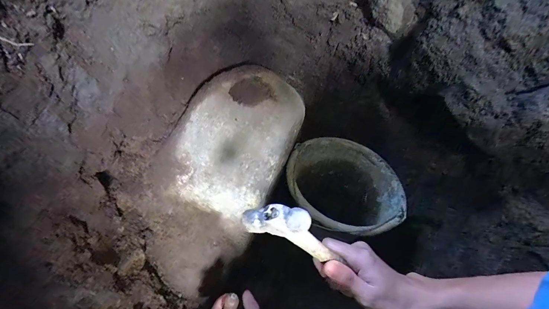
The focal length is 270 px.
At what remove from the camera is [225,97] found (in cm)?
51.4

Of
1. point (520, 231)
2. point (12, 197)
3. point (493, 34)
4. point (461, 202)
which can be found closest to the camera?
point (12, 197)

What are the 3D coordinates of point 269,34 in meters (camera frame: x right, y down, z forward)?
(-0.012, -0.276, 0.630)

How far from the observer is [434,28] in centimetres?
49.0

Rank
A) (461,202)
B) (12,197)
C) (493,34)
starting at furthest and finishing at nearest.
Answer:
(461,202)
(493,34)
(12,197)

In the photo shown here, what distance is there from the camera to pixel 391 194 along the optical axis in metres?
0.59

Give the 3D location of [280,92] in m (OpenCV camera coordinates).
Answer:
(0.011, -0.119, 0.526)

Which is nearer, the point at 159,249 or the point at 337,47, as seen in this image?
the point at 159,249

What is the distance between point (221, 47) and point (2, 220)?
1.541 feet

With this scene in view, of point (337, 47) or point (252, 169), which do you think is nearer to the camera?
point (252, 169)

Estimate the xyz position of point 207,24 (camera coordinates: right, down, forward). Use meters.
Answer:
(-0.137, -0.266, 0.563)

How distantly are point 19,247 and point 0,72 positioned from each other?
0.698ft

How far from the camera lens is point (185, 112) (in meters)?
0.55

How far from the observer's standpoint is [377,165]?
0.63 metres

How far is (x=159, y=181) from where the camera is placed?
1.771 feet

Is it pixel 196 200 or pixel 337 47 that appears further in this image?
pixel 337 47

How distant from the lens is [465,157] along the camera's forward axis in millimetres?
547

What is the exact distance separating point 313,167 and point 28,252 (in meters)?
0.55

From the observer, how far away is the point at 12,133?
0.32 meters

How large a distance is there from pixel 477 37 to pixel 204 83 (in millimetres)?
489

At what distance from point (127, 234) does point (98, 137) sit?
18.6 cm

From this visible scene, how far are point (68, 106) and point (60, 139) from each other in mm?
46

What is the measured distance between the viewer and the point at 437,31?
486 mm
